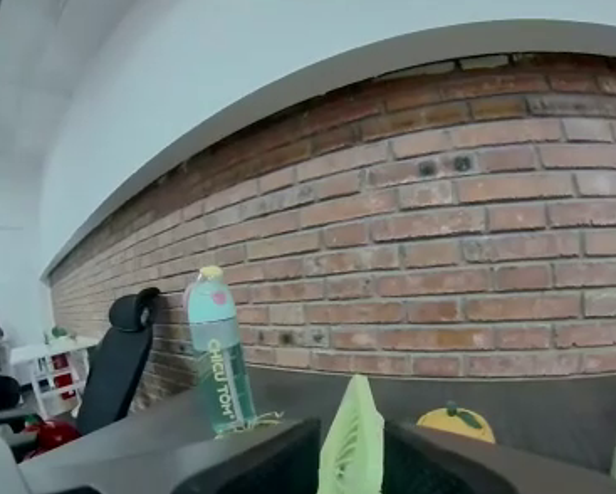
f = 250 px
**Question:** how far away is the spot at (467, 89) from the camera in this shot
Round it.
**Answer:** roughly 0.45 m

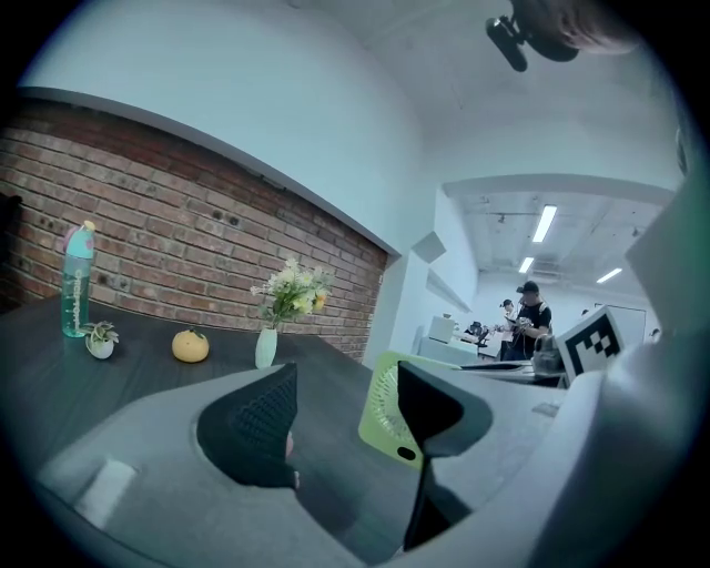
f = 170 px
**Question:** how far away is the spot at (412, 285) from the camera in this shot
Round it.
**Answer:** roughly 1.28 m

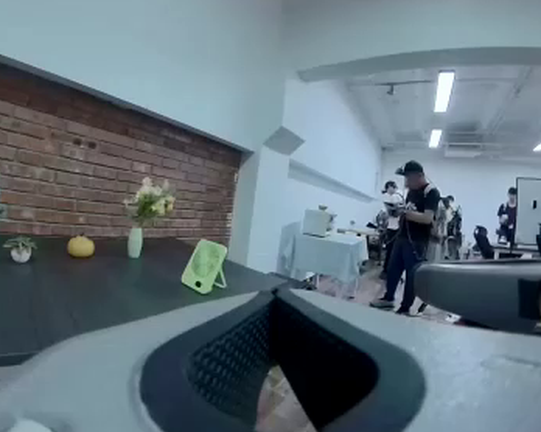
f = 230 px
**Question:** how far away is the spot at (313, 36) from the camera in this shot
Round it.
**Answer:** roughly 1.55 m

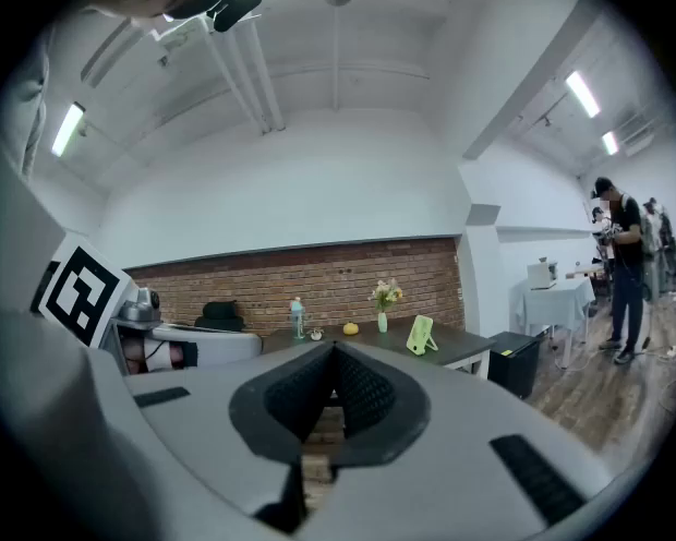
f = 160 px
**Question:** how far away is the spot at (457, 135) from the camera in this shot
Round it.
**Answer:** roughly 1.09 m

